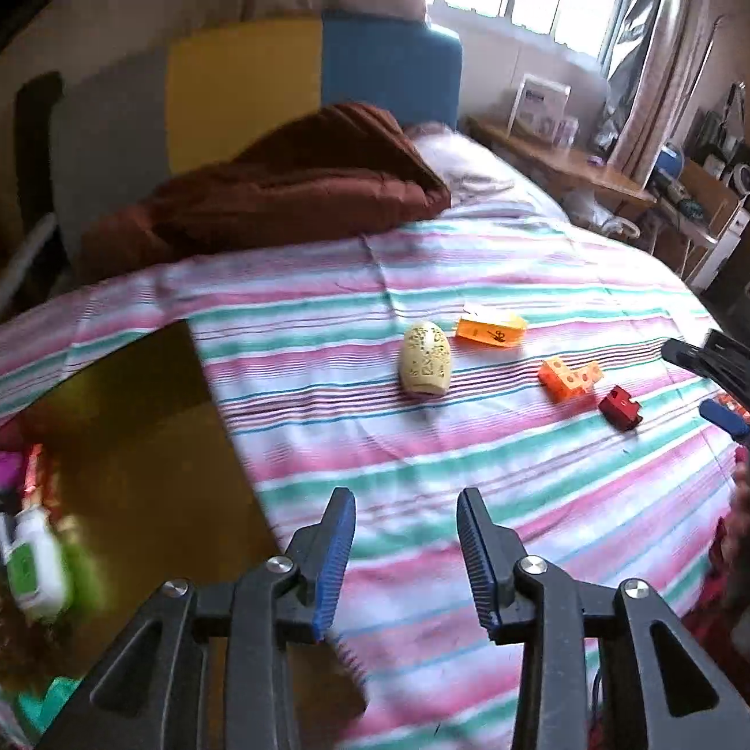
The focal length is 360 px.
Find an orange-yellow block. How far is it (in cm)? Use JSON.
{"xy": [490, 328], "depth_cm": 31.8}
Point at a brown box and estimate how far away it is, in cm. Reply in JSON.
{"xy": [141, 450], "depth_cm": 21.7}
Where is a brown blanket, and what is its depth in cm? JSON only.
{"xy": [274, 179], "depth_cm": 36.6}
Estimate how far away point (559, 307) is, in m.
0.390
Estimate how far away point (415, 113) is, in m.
0.695
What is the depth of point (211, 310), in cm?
29.8
